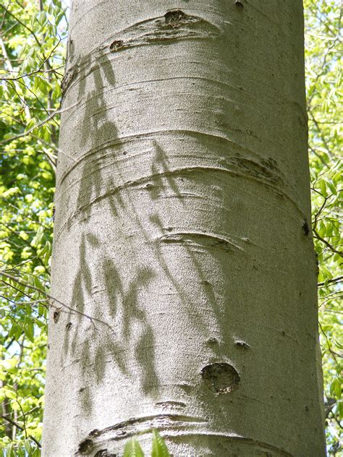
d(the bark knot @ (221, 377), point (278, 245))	32 cm
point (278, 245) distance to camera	176 cm
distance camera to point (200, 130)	178 cm
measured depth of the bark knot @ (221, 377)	158 cm
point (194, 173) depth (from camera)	174 cm
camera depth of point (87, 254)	176 cm
